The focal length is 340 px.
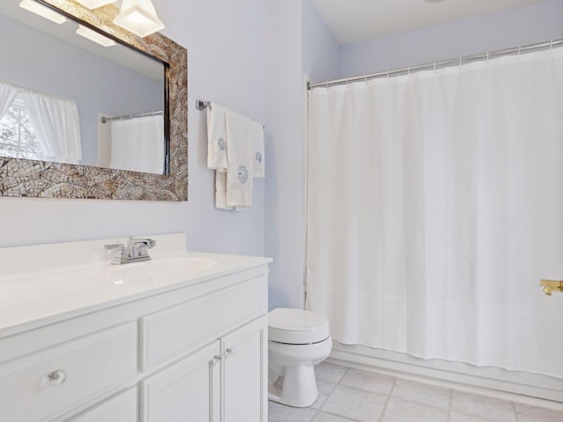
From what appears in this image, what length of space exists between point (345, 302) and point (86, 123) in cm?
178

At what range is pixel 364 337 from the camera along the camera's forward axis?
2.21 m

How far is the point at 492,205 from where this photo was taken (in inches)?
74.2

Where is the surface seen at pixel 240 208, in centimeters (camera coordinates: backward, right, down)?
(-205, -24, -2)

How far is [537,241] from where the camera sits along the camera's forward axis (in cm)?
179

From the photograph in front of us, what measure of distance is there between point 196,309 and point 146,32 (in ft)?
3.69

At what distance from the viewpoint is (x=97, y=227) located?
4.23ft

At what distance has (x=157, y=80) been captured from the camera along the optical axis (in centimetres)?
156

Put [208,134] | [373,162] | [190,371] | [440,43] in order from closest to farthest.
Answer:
[190,371], [208,134], [373,162], [440,43]

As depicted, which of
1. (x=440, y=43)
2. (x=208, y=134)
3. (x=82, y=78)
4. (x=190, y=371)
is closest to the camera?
(x=190, y=371)

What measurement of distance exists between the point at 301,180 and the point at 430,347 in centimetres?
132

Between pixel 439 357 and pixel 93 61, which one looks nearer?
pixel 93 61

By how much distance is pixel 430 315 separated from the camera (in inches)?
79.7

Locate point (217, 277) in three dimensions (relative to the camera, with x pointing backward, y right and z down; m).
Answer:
(-1.12, -0.21, 0.22)

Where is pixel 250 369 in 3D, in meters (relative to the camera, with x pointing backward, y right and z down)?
(-1.32, -0.12, 0.61)

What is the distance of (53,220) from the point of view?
3.79 feet

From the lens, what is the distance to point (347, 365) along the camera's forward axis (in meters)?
2.29

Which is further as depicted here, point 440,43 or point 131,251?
point 440,43

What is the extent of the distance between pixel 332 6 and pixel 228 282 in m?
2.26

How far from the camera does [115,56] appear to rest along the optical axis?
1382 millimetres

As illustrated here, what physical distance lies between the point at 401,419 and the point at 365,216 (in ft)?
3.71

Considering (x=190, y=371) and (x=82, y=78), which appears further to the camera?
(x=82, y=78)

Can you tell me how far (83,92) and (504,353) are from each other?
239cm
